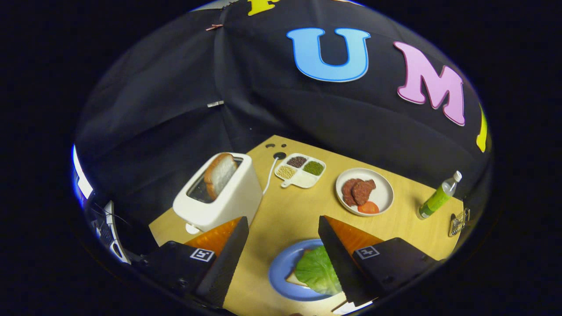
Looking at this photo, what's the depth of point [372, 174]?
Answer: 44.9 centimeters.
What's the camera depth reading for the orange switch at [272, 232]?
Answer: I can't tell, because I don't see any orange switch.
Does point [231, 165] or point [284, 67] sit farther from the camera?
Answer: Point [284, 67].
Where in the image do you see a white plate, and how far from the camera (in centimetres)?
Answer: [384, 193], 39.0 centimeters
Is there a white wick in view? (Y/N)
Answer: N.
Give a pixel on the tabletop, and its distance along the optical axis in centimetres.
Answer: [289, 215], 37.1 centimeters
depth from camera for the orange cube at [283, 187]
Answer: I can't see the orange cube here.
